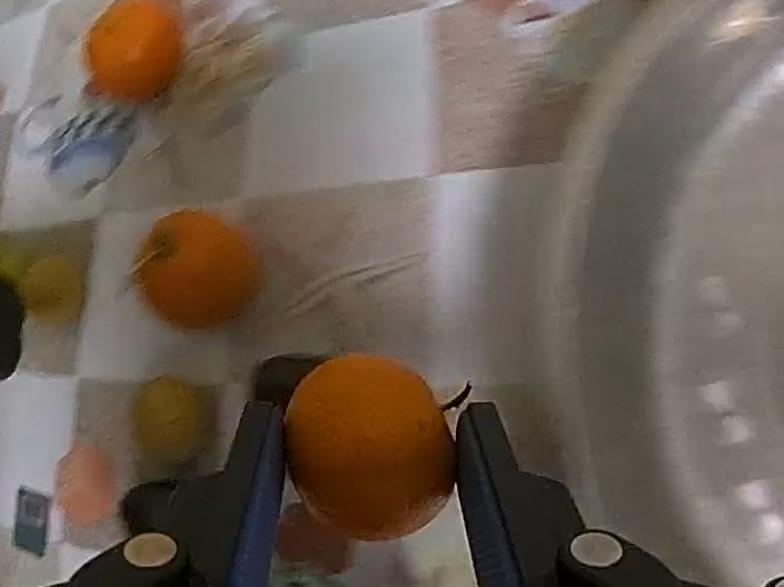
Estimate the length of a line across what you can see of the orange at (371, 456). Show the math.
Physical span ≈ 3.5 cm
Edge pixels: (338, 357), (398, 536)
Apparent span = √((398 - 338)² + (536 - 357)²) = 189 px
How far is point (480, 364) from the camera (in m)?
0.177
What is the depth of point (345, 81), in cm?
22.0
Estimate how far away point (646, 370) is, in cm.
15.3
